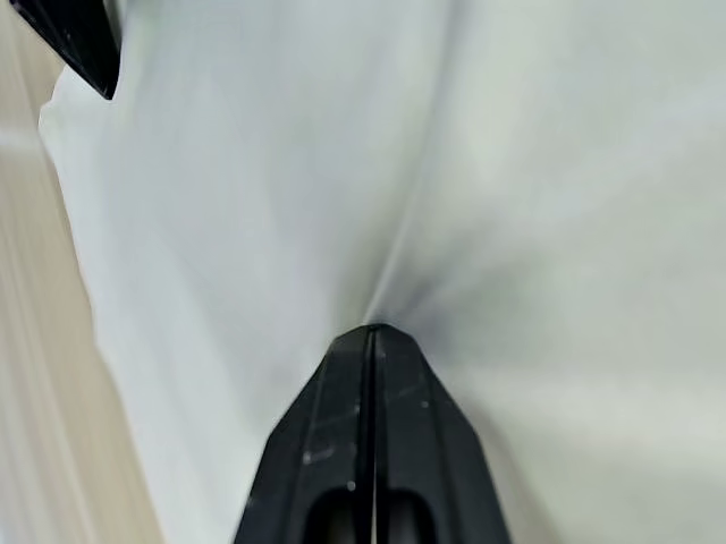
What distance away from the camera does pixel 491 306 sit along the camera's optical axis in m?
0.075

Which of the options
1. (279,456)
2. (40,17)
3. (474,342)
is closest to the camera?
(279,456)

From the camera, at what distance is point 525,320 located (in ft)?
0.236

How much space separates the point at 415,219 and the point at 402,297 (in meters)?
0.020

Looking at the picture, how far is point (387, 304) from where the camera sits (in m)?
0.090

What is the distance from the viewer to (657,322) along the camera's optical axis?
2.45 inches

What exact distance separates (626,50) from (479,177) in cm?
3.2

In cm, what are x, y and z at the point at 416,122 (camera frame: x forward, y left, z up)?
(7.9, -1.1, 4.0)

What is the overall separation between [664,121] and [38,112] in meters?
0.376

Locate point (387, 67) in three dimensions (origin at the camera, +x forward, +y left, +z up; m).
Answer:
(0.082, -0.005, 0.054)

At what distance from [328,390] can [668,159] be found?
74 mm

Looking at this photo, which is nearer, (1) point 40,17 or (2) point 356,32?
(2) point 356,32

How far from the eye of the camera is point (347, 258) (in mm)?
95

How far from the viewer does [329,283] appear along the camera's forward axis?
0.100m

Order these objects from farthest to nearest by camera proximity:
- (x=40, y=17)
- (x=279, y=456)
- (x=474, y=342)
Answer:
(x=40, y=17) > (x=474, y=342) > (x=279, y=456)

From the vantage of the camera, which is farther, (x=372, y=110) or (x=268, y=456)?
(x=372, y=110)

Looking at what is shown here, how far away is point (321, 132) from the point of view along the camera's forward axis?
0.312ft

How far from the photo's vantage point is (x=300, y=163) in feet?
0.330

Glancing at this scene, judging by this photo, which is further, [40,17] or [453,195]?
[40,17]

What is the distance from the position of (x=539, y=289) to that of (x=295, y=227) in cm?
6.9

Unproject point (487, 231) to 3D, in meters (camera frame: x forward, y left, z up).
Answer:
(0.074, -0.026, 0.014)

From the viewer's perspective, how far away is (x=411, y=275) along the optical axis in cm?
8.5
